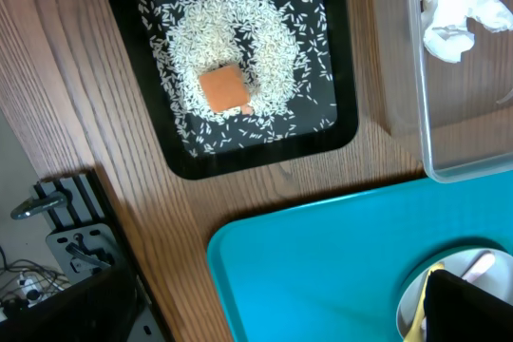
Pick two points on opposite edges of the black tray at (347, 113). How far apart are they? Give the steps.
True span: about 20.3 cm
Edge pixels: (142, 91), (353, 69)
Span in the image = sqrt((353 - 142)^2 + (91 - 69)^2) = 212 px
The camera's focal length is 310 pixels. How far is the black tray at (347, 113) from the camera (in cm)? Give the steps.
Distance = focal length * true span / span in the image = 310 * 20.3 / 212 = 29.7 cm
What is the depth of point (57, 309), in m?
0.065
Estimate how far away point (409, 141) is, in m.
0.318
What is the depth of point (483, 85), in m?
0.334
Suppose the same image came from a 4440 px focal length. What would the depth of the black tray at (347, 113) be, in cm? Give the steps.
Distance = focal length * true span / span in the image = 4440 * 20.3 / 212 = 425.2 cm
